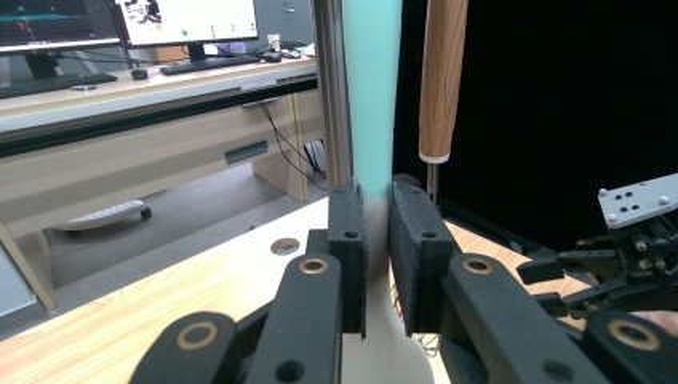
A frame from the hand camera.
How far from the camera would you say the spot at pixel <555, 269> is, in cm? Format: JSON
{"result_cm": 35.1}
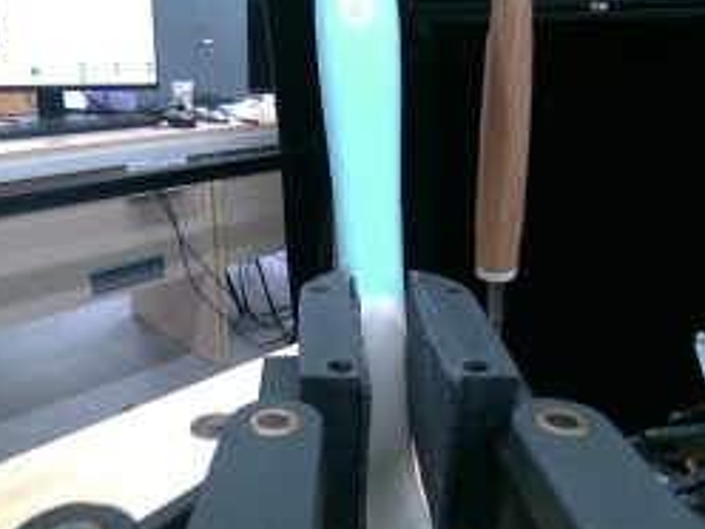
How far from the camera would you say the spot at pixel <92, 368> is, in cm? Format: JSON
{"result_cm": 186.7}
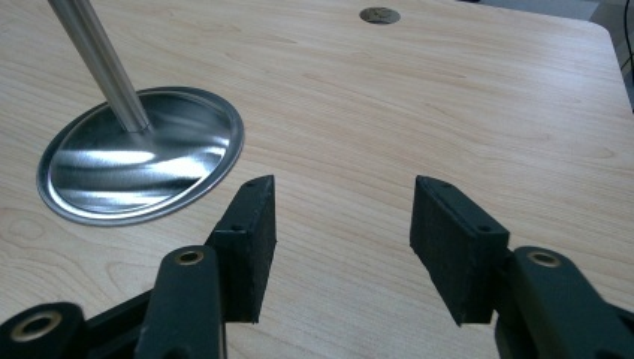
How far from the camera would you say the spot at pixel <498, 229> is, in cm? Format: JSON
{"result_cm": 7.1}
